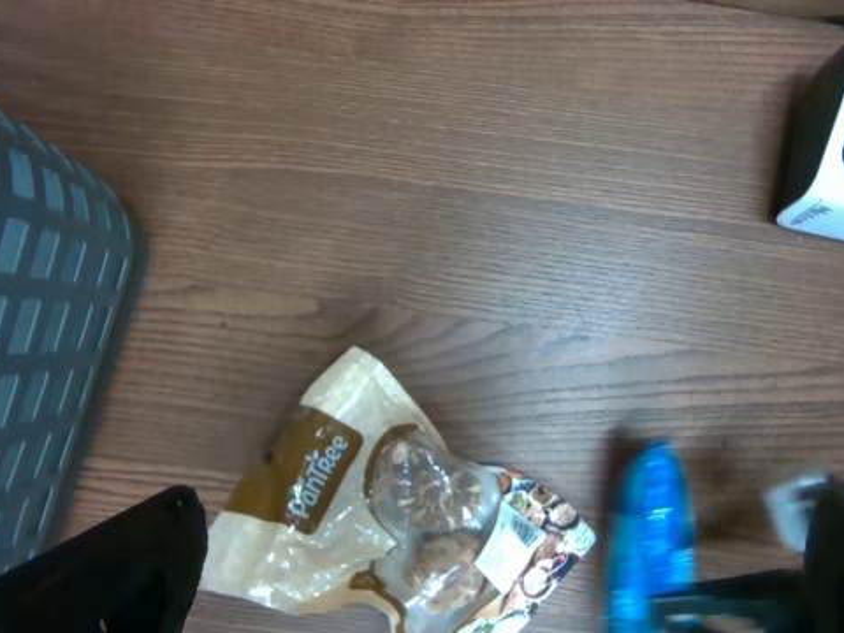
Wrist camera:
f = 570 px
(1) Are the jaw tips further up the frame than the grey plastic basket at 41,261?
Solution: No.
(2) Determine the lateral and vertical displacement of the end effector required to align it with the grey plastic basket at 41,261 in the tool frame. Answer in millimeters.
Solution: It's 223mm left and 24mm down in the gripper's frame.
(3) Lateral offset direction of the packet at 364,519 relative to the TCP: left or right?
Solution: For the packet at 364,519, it's left.
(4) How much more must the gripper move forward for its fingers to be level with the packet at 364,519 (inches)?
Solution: It's 7.3in.
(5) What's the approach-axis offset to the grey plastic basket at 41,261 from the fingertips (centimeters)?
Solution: Roughly 18.8cm ahead of the tips.
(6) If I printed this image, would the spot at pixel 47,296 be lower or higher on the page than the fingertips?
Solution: The spot at pixel 47,296 is higher in the image.
